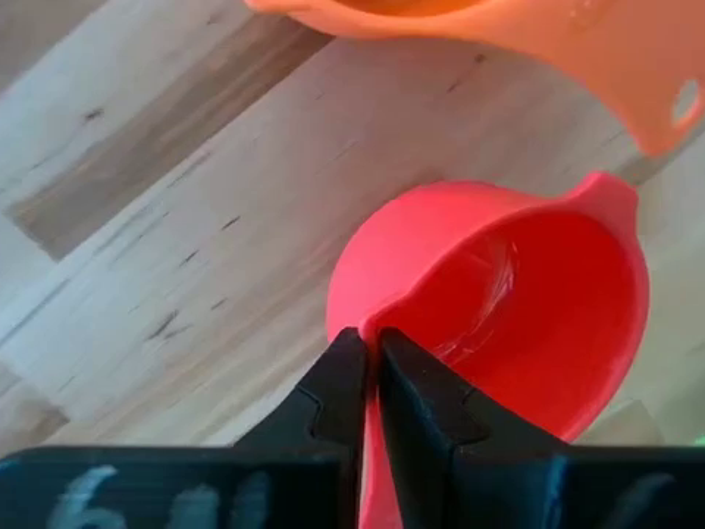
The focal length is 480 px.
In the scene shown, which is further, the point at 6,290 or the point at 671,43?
the point at 6,290

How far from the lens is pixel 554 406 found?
137mm

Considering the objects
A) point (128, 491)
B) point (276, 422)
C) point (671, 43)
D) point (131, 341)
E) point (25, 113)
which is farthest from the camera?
point (131, 341)

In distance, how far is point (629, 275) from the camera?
122 mm

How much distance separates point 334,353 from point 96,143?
0.100m

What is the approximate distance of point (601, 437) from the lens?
204mm

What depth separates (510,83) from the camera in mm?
149

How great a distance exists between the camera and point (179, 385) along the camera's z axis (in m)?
0.166

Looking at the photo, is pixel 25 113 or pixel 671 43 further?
pixel 25 113

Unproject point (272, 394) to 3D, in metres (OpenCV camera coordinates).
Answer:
(-0.030, 0.048, 0.173)

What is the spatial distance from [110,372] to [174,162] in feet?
0.253

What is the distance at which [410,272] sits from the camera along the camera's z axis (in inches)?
4.06

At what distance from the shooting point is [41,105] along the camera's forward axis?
13.0 centimetres

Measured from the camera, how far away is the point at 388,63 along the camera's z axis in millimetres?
142

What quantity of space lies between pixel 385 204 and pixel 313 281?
0.035 metres

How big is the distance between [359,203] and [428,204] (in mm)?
32

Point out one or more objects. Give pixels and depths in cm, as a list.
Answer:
- bowl [369,326]: 10.1 cm
- red cup [503,318]: 15.5 cm

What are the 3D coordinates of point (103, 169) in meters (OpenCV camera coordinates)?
(-0.075, -0.028, 0.139)
